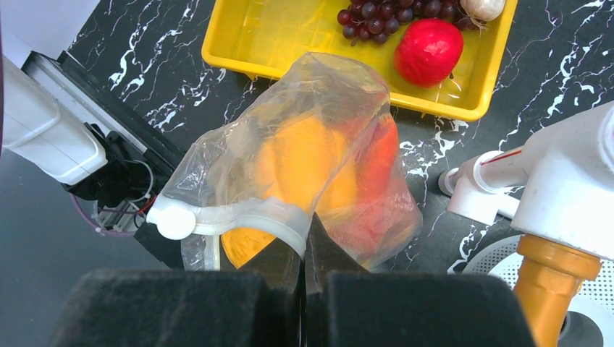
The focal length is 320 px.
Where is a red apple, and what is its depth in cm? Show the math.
Pixel: (429, 50)
Opposite edges: (403, 37), (454, 66)
Apparent size = √((454 − 403)² + (66 − 37)²) = 59 px
Actual size ≈ 6.8 cm
Distance from the camera = focal length × actual size / apparent size = 320 × 6.8 / 59 = 36.9 cm
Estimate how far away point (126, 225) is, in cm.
50.5
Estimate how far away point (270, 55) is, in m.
0.471
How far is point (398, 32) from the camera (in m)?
0.433
